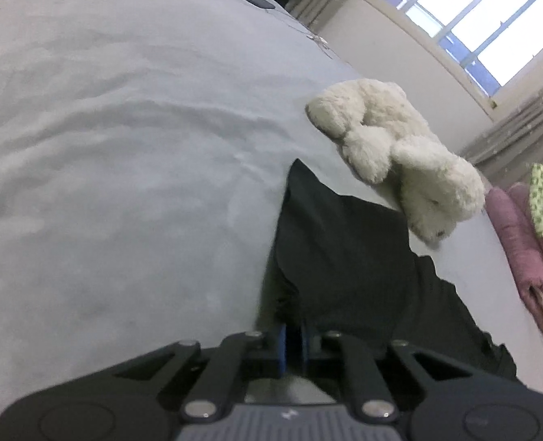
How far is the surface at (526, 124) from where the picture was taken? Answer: 149.9cm
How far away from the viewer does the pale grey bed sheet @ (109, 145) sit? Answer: 15.7cm
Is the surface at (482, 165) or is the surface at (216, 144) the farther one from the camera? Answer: the surface at (482, 165)
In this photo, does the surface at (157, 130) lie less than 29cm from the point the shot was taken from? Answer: yes
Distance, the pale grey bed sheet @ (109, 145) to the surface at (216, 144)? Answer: 8.3cm
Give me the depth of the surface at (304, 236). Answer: 20.3cm
